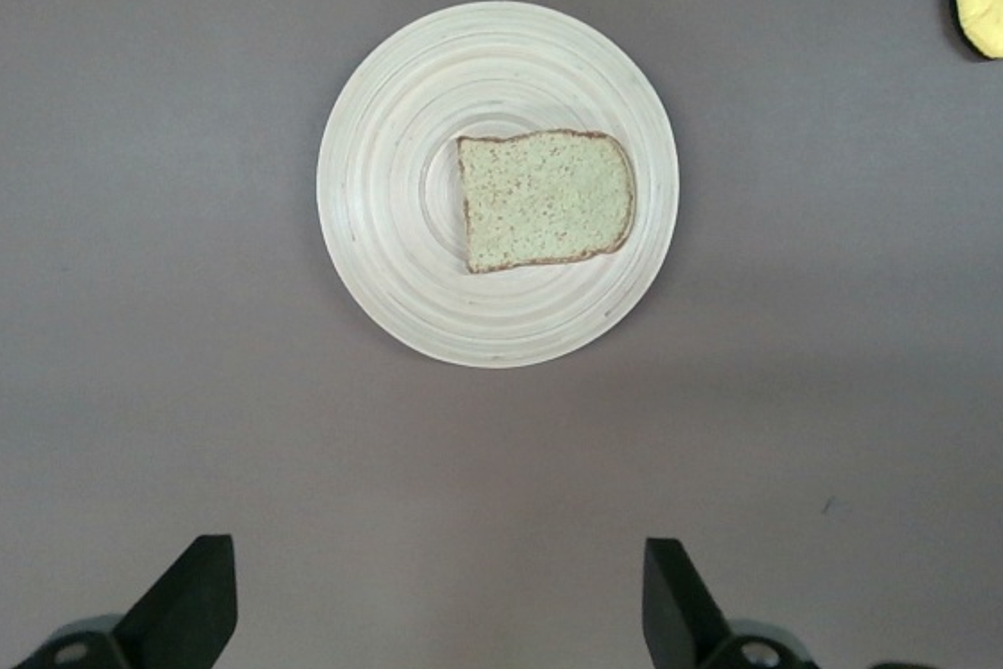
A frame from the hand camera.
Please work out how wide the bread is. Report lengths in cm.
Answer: Around 14.2cm
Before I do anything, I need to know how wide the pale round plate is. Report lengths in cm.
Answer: Around 30.1cm
